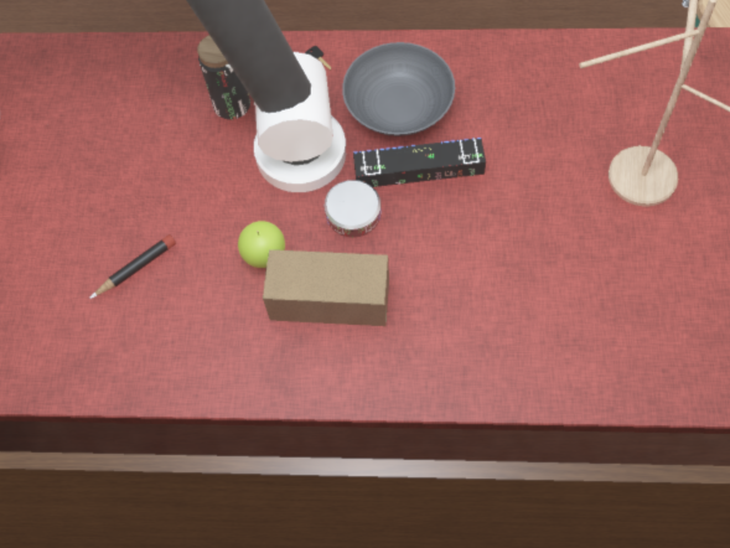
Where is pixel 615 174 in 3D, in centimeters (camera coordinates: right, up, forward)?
(38.1, 15.2, 149.4)

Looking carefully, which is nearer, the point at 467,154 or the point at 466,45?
the point at 467,154

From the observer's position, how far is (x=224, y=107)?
1.55 meters

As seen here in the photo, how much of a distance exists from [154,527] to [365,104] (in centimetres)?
72.7

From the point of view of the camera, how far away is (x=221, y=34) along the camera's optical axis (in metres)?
1.21

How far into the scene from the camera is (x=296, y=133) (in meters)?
1.39

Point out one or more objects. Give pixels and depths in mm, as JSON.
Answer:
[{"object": "jar", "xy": [222, 82], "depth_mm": 1490}, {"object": "bowl", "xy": [398, 88], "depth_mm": 1593}, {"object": "can", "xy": [352, 208], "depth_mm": 1464}, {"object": "marker", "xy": [136, 264], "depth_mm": 1460}]

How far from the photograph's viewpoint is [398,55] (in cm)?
158.9

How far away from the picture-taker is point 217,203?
1519 mm

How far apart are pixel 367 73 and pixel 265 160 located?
0.761 ft

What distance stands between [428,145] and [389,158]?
6.3 centimetres

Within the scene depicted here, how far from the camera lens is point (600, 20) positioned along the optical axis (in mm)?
2446

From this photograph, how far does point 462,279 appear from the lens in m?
1.45

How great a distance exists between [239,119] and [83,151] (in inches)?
10.10

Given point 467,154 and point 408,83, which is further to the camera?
point 408,83

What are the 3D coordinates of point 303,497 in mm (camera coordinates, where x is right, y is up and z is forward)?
(-78, -282, 1247)

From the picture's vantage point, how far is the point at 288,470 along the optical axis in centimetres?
114.4

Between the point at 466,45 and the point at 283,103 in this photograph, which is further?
the point at 466,45
